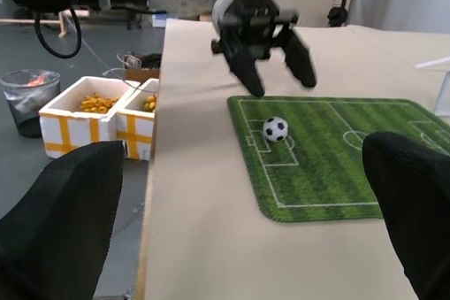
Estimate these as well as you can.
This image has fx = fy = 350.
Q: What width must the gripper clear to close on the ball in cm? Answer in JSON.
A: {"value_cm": 2.2}
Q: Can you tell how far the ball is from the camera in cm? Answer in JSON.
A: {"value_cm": 31.4}
